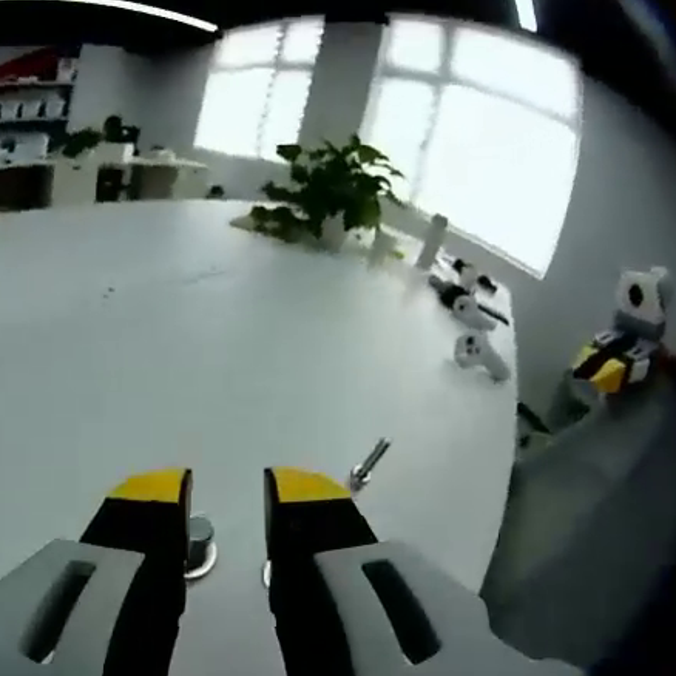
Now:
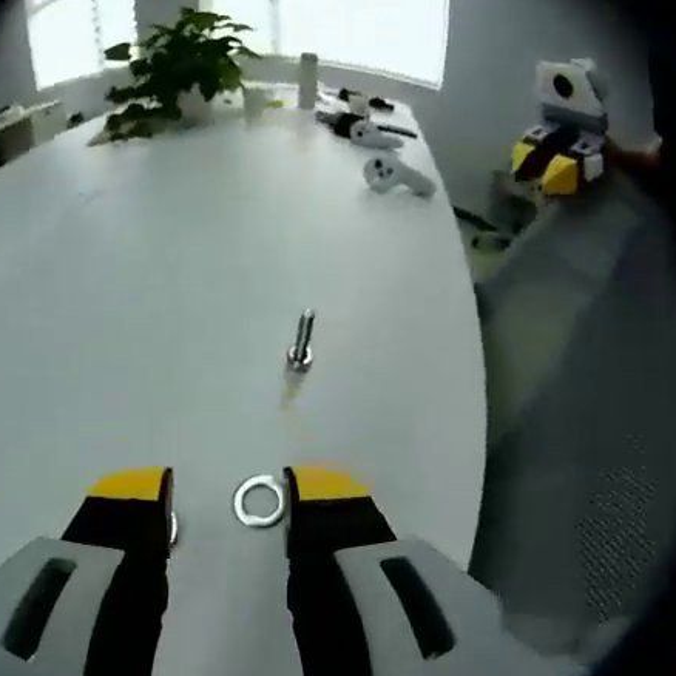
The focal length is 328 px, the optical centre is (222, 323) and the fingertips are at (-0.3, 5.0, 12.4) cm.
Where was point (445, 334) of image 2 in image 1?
[476, 498]
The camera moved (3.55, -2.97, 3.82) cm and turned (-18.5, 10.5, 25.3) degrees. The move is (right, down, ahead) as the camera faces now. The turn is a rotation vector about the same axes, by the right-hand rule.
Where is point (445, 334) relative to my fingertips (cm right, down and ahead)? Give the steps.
Same point in image 1: (476, 498)
Lens distortion: too large to triangulate
Depth ≈ 26.1 cm
Right of the camera ≈ 21.4 cm
Down from the camera ≈ 1.0 cm
Offset = (right, down, depth) − fingertips = (21.4, 1.0, 26.1) − (-0.3, 5.0, 12.4) = (21.7, -4.0, 13.7) cm
Is that point where the fingertips would close? no
